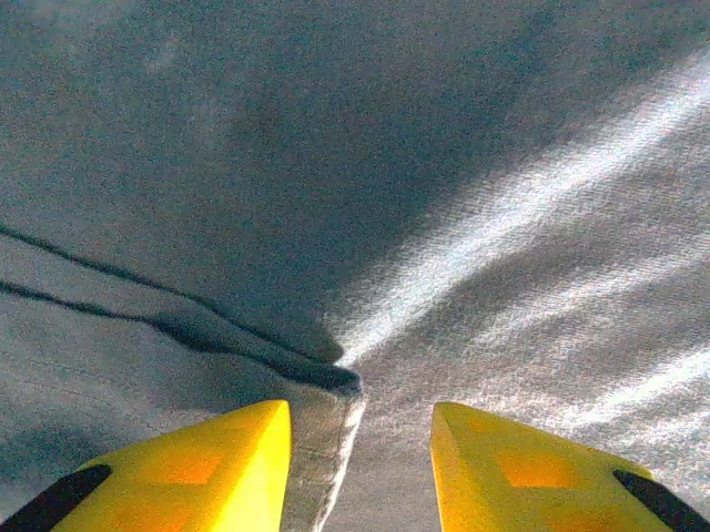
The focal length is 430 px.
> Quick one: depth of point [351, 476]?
12.2 cm
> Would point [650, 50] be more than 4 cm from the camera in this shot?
yep
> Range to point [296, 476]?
11.4 cm
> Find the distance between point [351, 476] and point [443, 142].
9.3 cm
